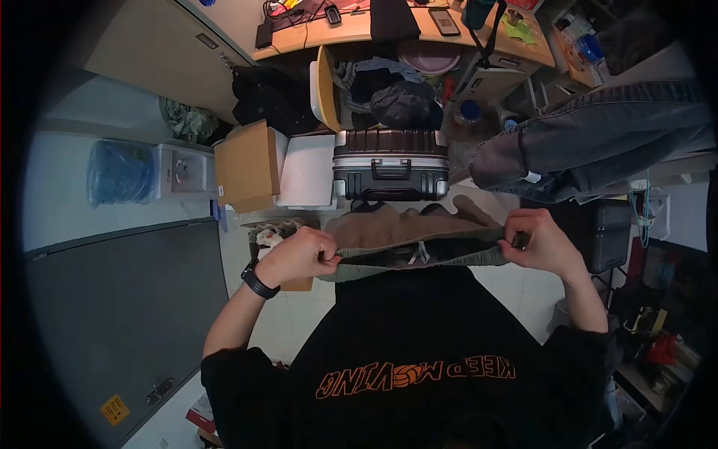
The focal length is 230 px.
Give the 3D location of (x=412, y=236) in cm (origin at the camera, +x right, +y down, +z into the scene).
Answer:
(7.2, 2.8, 44.6)

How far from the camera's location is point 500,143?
51.6 centimetres

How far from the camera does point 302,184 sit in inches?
45.32

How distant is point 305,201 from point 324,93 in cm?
60.2

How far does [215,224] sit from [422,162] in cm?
164.3

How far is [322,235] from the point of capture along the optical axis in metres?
0.347

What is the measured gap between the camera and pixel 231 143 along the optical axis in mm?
920

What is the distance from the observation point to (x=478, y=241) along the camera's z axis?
0.431 metres

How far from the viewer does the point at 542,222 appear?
254mm

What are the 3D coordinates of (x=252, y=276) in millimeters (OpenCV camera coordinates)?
(-188, 82, 310)

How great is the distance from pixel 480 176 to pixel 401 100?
415 mm

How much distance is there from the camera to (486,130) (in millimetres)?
1249

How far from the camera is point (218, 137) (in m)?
1.324

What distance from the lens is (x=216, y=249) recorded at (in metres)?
1.548

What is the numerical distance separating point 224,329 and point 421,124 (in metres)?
0.912

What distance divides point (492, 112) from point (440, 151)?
77.8 cm

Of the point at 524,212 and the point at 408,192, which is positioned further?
the point at 408,192

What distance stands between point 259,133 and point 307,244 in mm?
857

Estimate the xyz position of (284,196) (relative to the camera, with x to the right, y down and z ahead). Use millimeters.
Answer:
(-475, -137, 1133)
